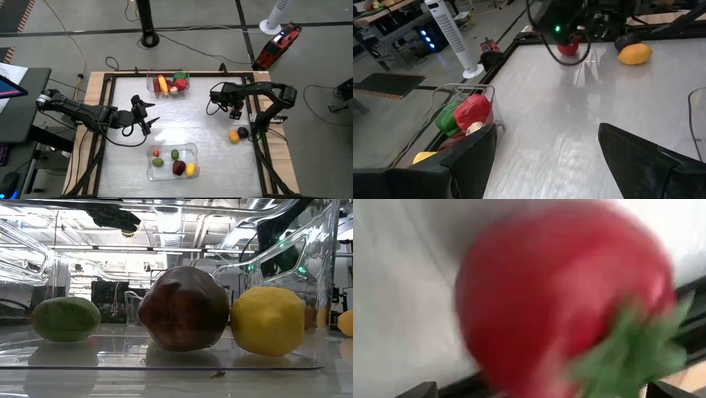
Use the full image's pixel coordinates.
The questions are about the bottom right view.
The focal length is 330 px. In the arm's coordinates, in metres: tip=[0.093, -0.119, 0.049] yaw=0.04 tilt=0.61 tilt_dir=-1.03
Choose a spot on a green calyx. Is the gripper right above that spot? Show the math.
Green calyx: at (628, 357)
Where the gripper would land: (493, 283)
Error right in the picture: about 0.027 m
Error up in the picture: about 0.014 m, after correcting for the viewing angle (in raw pixels, the point is below the landing spot)
Picture right, in the arm's axes = (cos(yaw), sin(yaw)) = (cos(0.04), sin(0.04)) = (0.999, 0.040)
Picture up, in the arm's axes = (-sin(yaw), cos(yaw)) = (-0.040, 0.999)
Move = error right * picture right + error up * picture up = 0.027 * (0.999, 0.040) + 0.014 * (-0.040, 0.999) = (0.026, 0.015) m
Target = tip + move = (0.093, -0.119) + (0.026, 0.015) = (0.119, -0.104) m
Distance to move = sqrt(0.026^2 + 0.015^2) = 0.030 m
Lined up (within 0.02 m)? 0.030 >= 0.02, so no
